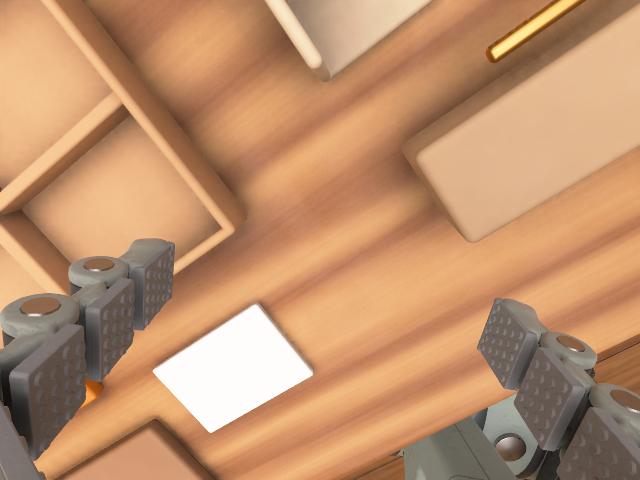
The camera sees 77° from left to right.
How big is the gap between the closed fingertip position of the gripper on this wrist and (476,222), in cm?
7.6

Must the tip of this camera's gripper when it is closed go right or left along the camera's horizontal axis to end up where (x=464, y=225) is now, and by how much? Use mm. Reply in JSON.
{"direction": "right", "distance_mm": 60}

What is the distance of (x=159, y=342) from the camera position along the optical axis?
281 millimetres

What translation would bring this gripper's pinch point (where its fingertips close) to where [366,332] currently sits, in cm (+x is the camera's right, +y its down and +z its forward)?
(2.6, 4.1, 12.0)

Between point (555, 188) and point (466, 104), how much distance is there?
0.059 meters

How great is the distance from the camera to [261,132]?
23.2 centimetres

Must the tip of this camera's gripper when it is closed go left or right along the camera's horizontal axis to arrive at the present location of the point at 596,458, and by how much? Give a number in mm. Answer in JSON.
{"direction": "right", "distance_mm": 59}

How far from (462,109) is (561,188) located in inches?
2.26

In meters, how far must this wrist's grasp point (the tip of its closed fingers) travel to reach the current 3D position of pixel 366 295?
0.115

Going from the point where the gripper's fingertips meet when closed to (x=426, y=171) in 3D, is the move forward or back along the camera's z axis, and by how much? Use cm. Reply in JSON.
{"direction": "forward", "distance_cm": 2.5}

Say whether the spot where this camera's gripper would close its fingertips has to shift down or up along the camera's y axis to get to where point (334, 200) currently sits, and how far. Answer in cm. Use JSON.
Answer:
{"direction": "up", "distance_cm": 4.5}

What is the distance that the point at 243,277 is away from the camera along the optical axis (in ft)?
0.856

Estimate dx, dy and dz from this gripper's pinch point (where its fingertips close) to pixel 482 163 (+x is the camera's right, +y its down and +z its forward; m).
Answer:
(0.064, -0.053, 0.021)

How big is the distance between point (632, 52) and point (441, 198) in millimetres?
88

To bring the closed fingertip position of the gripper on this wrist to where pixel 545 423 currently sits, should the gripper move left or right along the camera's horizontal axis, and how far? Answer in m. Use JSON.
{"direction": "right", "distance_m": 0.057}

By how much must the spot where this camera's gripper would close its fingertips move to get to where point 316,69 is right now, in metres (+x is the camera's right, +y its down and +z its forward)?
(-0.006, -0.084, 0.001)

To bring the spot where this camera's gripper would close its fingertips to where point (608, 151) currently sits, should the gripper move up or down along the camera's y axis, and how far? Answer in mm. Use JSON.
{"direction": "up", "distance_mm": 57}

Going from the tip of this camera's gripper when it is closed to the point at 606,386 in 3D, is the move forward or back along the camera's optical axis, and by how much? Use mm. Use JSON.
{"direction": "back", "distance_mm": 45}

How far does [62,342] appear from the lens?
0.276 feet

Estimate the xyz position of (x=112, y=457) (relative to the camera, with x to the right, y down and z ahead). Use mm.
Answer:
(-154, 161, 298)
